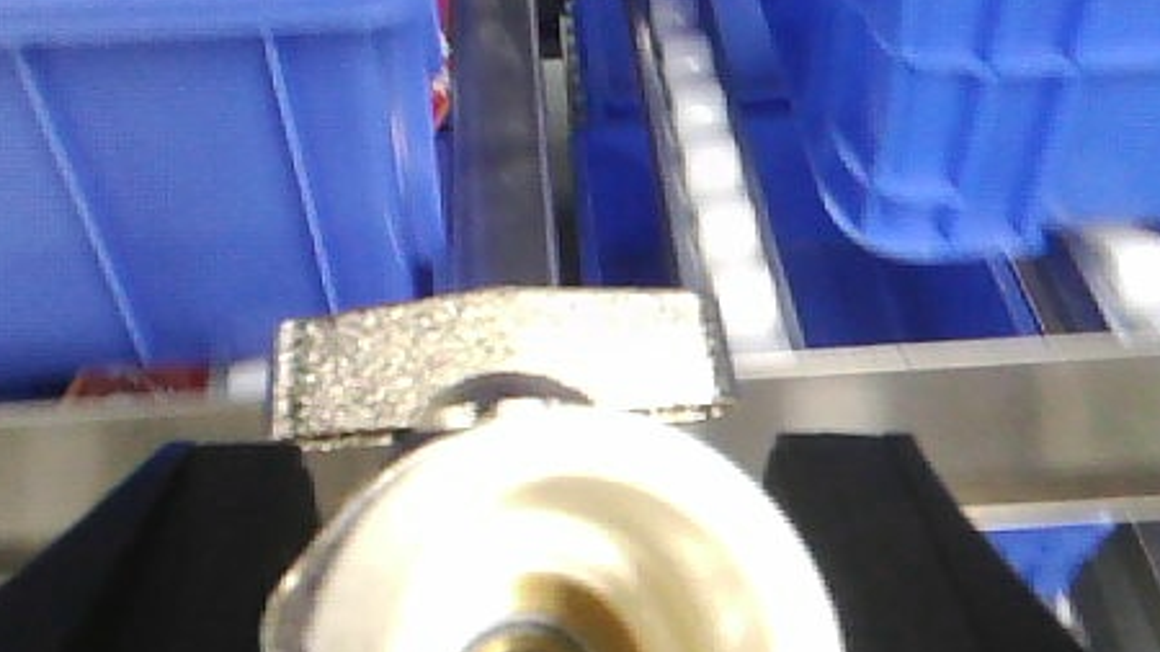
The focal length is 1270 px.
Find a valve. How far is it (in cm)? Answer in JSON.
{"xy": [573, 604], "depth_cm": 10.0}
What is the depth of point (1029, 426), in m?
0.455
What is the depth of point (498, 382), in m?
0.125
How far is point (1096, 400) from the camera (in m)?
0.452
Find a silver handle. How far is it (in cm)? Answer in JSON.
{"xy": [498, 364], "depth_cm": 12.6}
